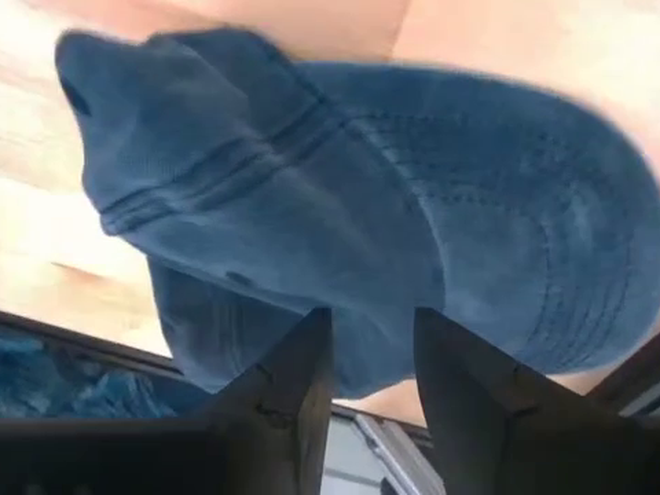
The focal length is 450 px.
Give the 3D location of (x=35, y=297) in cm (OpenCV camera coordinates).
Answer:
(-16.7, 2.9, 25.3)

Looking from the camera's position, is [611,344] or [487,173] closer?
[487,173]

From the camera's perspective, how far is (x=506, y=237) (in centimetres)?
15.9

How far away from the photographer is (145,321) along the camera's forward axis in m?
0.252

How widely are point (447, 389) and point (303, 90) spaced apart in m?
0.101

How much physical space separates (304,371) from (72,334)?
25.7cm

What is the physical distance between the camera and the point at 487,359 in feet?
0.252

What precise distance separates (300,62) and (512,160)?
0.078 meters

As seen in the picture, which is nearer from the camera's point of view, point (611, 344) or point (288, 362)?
point (288, 362)

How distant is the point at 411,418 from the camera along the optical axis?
281mm

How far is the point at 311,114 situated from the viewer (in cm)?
14.1

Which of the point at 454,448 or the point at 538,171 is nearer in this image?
the point at 454,448

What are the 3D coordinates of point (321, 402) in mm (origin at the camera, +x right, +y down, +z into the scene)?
(-1, 26, 76)

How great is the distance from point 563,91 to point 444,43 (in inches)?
1.66

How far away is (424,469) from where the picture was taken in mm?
275

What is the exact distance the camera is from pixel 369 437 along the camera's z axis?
283mm

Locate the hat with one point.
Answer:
(365, 235)

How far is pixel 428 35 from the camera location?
5.51 inches
